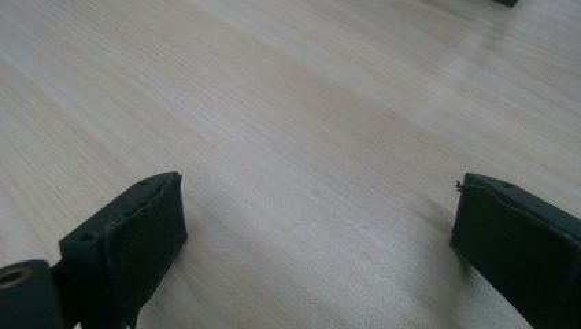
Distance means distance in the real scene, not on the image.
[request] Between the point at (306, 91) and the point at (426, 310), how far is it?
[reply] 3.6 in
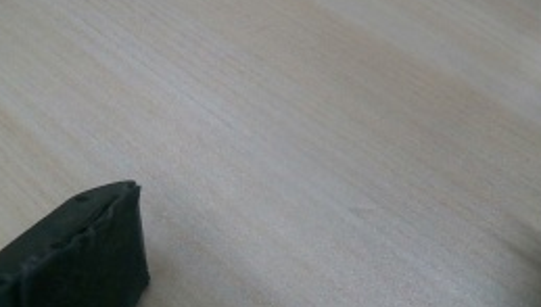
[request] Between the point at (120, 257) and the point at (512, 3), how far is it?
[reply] 5.1 in
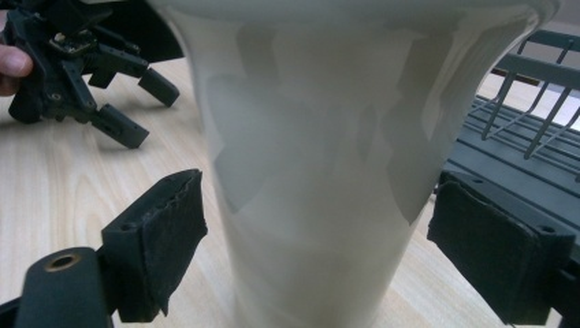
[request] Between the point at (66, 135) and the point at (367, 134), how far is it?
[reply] 12.4 in
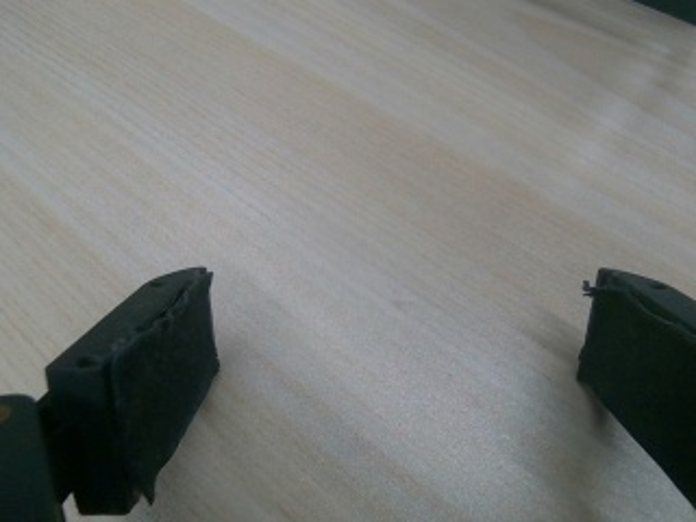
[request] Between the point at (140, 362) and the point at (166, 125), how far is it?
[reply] 3.7 in
